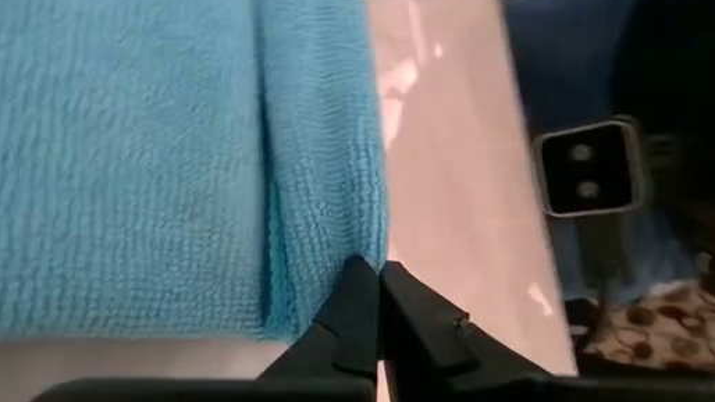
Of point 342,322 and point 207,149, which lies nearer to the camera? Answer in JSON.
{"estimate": "point 342,322"}
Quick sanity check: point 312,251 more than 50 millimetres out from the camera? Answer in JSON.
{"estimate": true}
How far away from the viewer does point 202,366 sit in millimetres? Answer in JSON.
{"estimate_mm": 102}
